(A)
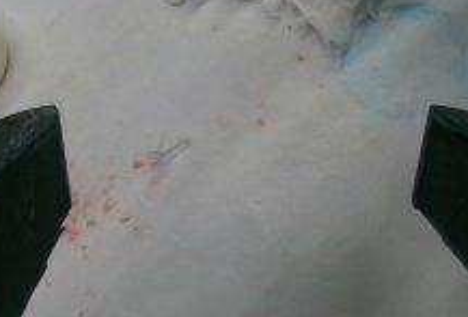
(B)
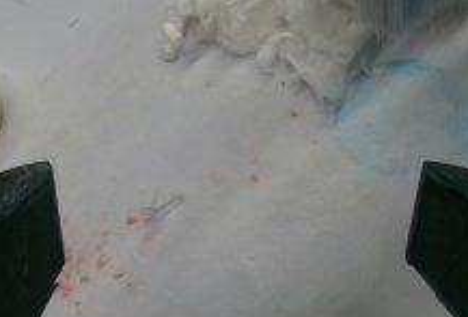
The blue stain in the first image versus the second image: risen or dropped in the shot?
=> risen
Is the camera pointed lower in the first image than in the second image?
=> yes
